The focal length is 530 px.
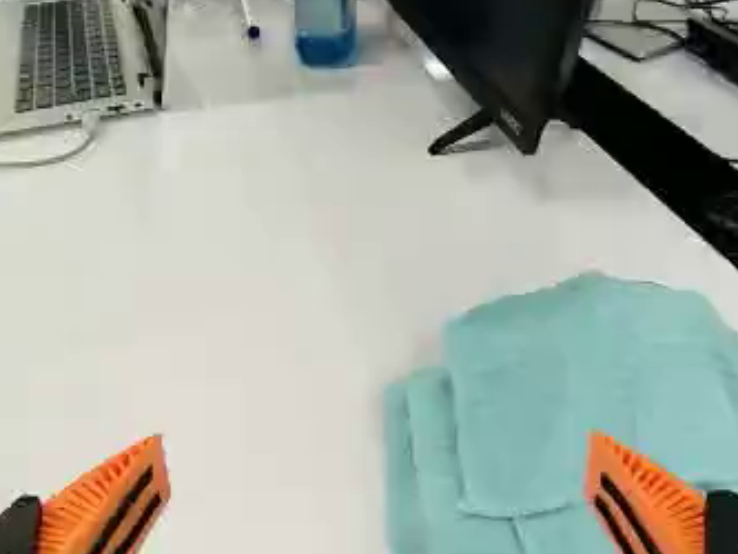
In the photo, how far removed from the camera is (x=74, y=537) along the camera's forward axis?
0.402 ft

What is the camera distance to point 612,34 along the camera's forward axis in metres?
0.66

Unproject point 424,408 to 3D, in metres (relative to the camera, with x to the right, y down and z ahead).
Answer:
(0.031, 0.074, 0.290)

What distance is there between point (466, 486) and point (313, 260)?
0.20 meters

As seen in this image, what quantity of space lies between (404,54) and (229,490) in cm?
53.7

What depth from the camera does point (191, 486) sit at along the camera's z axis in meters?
0.27

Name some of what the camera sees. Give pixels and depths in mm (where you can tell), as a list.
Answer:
- laptop [63, 56]: 599 mm
- green towel [615, 424]

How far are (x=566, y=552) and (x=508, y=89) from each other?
0.34 m

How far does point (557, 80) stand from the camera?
1.284ft

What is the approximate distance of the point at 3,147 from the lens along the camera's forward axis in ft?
1.63

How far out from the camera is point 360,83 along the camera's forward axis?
591 millimetres

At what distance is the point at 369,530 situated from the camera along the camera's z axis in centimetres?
25.1

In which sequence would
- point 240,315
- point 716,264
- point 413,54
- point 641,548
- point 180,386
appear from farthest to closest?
point 413,54
point 716,264
point 240,315
point 180,386
point 641,548

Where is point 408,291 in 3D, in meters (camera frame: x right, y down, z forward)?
(0.028, 0.011, 0.373)

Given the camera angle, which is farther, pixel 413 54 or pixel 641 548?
pixel 413 54

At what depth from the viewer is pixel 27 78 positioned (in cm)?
56.2

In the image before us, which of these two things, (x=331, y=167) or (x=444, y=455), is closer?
(x=444, y=455)

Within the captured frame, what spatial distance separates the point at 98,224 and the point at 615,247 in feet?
1.31
